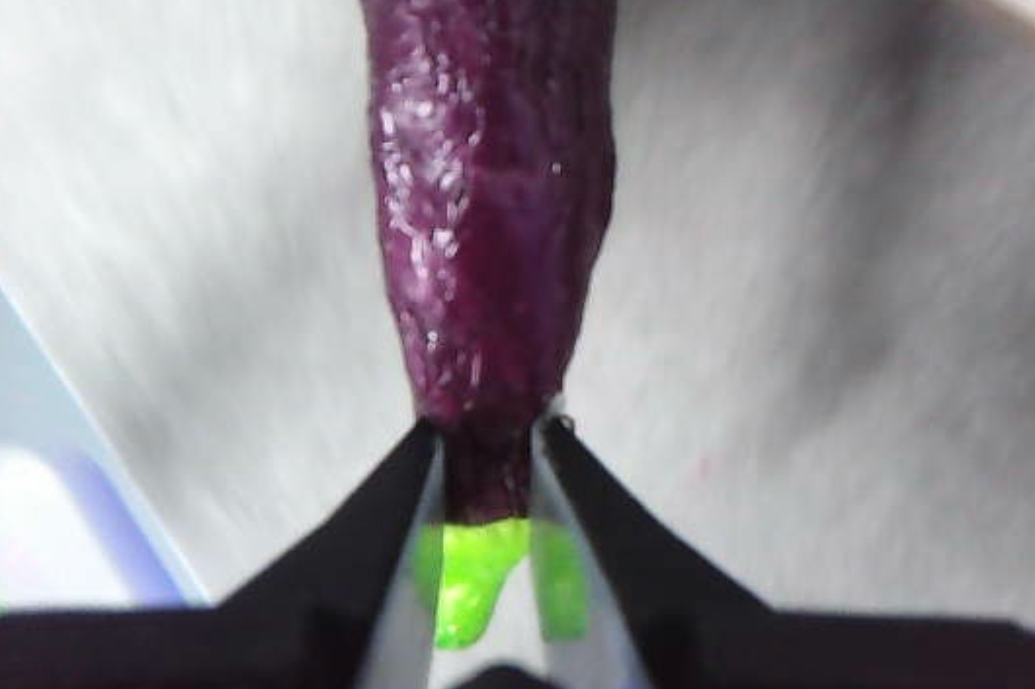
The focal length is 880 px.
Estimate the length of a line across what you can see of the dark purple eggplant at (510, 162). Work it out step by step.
Real size: about 3.2 cm
Opposite edges: (373, 162), (614, 162)
Size in pixels = 614 - 373 = 241 px
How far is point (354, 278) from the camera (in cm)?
27.5
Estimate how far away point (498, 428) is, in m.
0.12
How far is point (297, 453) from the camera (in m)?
0.28
